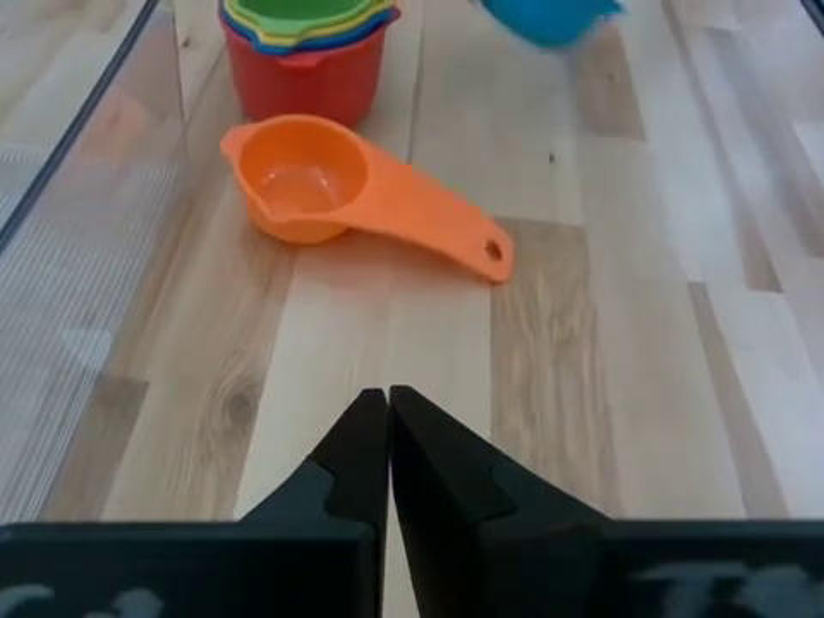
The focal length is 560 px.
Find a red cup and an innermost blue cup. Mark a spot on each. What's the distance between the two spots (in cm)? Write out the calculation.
Red cup: pixel (320, 83), depth ~ 26.1 cm
Innermost blue cup: pixel (342, 40), depth ~ 24.9 cm
Offset in the image plane ~ 1.8 cm
Depth offset = 26.1 - 24.9 = 1.2 cm
Straight-line distance = sqrt(offset in the image plane**2 + depth offset**2) = sqrt(1.8**2 + 1.2**2) = 2.2 cm
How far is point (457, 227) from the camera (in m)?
0.240
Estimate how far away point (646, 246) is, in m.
0.260
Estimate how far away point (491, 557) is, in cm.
5.6
